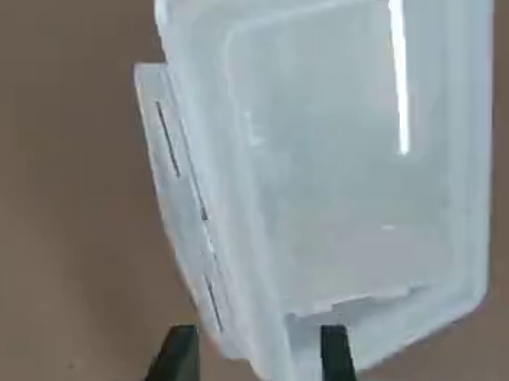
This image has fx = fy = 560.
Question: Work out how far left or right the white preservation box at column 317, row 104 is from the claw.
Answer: right 2.0 cm

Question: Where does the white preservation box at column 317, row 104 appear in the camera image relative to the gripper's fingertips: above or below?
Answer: above

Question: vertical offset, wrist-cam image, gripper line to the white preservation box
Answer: up 6.4 cm

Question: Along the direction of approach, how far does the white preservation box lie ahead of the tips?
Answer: approximately 13.0 cm

